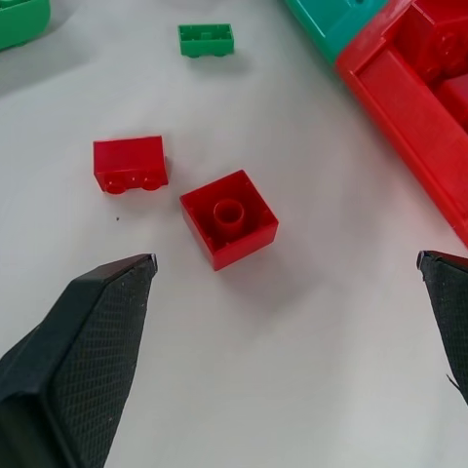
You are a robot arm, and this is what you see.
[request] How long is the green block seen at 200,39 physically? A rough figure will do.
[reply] around 0.03 metres
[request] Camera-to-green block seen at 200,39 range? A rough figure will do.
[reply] around 0.22 metres
